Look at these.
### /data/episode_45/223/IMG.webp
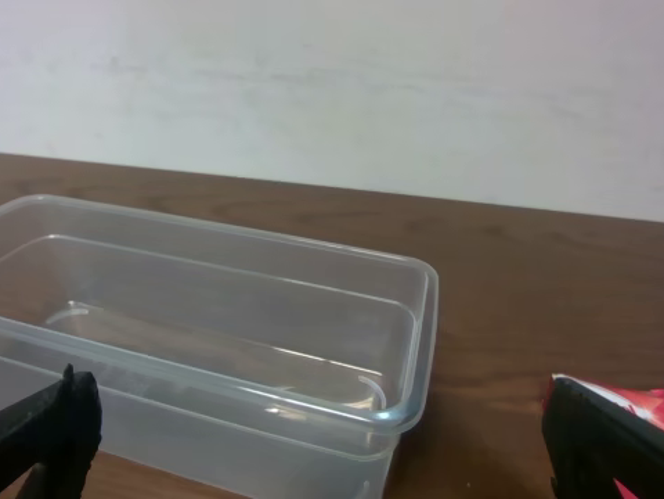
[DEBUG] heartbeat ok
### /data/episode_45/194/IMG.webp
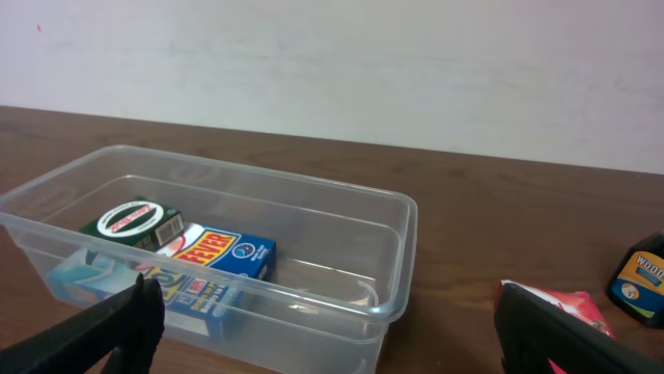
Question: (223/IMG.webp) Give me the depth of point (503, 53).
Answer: About 50.4 cm.

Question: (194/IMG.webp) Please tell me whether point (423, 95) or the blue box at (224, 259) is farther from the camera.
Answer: That's point (423, 95).

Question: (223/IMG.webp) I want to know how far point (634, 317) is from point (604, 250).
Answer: Close to 12.7 cm.

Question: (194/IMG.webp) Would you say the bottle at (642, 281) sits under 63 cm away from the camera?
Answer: Yes.

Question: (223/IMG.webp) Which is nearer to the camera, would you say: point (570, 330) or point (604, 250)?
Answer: Point (570, 330) sits closer.

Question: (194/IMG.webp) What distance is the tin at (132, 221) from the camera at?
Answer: Somewhere near 31.1 cm.

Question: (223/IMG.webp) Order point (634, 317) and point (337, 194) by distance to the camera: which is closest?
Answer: That would be point (634, 317).

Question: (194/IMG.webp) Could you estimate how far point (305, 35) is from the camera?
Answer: About 54.1 cm.

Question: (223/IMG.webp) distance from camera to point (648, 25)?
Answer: Approximately 47.1 cm.

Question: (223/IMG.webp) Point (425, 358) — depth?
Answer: Maybe 22.0 cm.

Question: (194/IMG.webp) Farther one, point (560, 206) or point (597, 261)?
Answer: point (560, 206)

